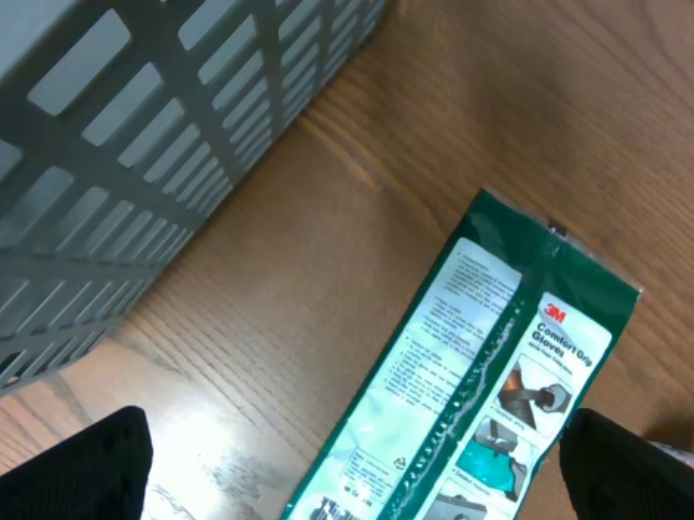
If I'm the end effector, what's the offset to the grey basket @ column 49, row 193 from my fingertips? Reply in plain English.
Estimate: 8.0 cm to the left, 3.4 cm up and 5.1 cm forward.
how much further forward from the gripper tips to the packet @ column 517, row 314
Tell me briefly.
Approximately 21.3 cm.
What left-right shift would put the TCP in line with the packet @ column 517, row 314? Reply in plain English.
11.5 cm to the right to line up with the packet @ column 517, row 314.
